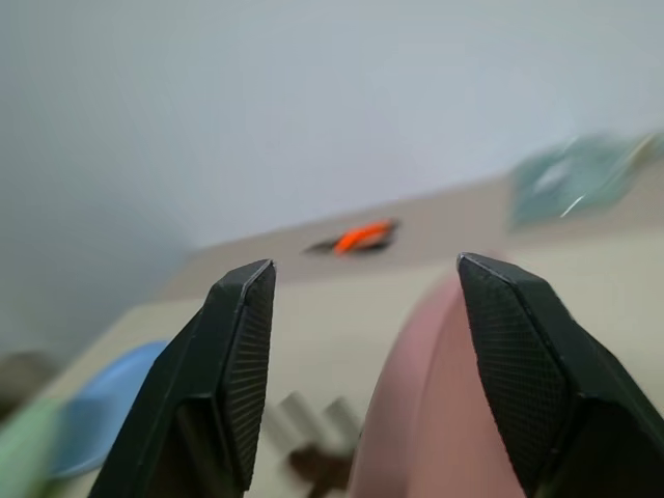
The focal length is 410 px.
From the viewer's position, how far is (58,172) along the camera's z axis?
93.4cm

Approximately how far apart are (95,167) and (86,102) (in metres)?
0.141

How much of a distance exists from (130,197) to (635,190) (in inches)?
35.47

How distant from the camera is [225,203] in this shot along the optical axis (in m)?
0.832

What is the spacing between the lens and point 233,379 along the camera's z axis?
2.52 inches

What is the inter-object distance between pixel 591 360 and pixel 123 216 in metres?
1.029

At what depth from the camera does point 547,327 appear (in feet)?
0.219

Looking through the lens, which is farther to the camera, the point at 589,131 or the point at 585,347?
the point at 589,131

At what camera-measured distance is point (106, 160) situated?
86.6 cm

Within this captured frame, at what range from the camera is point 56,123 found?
33.64 inches

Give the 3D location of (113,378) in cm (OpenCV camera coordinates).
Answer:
(-30.6, 18.6, 58.2)

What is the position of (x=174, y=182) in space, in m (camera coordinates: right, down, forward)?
(-0.313, -0.137, 0.841)

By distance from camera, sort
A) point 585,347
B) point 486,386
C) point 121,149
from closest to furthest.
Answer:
point 585,347 < point 486,386 < point 121,149

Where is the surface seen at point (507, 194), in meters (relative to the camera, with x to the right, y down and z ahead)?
(0.233, -0.070, 0.525)

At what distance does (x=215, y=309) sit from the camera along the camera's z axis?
0.238 ft

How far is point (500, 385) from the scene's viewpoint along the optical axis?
0.079 metres

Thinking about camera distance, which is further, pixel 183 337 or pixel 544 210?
pixel 544 210

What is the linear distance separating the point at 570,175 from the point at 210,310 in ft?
1.660

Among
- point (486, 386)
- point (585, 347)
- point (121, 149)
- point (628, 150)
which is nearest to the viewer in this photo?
point (585, 347)

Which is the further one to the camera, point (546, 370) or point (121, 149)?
point (121, 149)

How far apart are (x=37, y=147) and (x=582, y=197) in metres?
1.052

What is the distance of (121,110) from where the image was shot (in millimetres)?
793

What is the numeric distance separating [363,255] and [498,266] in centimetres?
48.6
